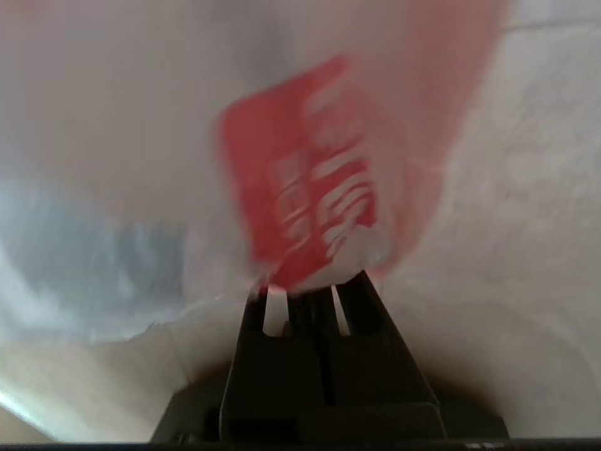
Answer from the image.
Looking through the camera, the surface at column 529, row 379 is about 0.527m away.
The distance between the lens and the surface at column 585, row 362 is 0.495m.
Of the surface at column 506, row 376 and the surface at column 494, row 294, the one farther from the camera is the surface at column 506, row 376.
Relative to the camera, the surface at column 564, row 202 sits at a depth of 0.378m.
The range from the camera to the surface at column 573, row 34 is 0.295m.
